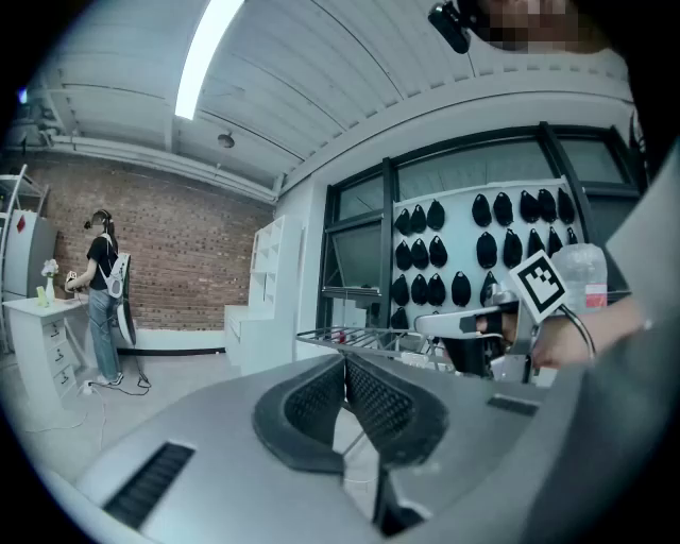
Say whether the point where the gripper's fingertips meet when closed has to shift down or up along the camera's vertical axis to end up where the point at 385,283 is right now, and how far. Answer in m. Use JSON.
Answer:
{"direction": "down", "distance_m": 0.059}

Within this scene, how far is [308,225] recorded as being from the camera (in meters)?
1.920

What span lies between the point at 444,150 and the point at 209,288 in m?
3.378

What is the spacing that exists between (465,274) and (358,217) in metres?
1.212

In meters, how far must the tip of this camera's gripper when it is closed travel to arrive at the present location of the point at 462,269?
1.361

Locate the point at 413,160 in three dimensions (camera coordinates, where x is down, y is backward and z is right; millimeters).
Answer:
(-1222, -1479, 761)

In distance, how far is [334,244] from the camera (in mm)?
2130

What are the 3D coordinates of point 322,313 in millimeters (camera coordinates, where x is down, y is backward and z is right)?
(562, -2017, -295)

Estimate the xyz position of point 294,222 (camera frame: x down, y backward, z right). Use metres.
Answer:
(-0.573, -1.792, -0.595)

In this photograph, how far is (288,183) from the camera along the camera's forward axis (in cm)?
228.4

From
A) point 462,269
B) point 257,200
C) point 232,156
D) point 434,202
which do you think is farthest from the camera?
point 257,200

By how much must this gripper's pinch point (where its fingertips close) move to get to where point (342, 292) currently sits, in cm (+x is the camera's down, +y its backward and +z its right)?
(19.4, -167.3, -3.6)

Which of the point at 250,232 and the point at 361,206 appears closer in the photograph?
the point at 361,206

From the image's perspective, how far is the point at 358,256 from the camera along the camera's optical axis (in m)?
1.934

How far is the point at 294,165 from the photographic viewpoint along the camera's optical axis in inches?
82.74

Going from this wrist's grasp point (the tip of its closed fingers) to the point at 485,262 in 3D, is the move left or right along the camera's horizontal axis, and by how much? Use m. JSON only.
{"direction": "right", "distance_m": 1.030}

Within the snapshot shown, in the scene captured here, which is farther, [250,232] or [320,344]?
[250,232]

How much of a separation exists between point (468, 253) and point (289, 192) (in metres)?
2.633

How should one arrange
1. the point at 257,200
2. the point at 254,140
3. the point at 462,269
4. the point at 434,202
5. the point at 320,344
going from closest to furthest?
the point at 320,344
the point at 462,269
the point at 434,202
the point at 254,140
the point at 257,200

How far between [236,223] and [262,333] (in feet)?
5.949

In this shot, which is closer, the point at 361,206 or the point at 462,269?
the point at 462,269

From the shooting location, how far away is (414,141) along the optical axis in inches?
49.74

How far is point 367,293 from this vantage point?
5.148 feet

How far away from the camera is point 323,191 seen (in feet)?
6.904

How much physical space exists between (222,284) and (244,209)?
1.255 m

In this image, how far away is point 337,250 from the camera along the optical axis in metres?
2.143

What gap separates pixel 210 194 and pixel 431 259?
303.2cm
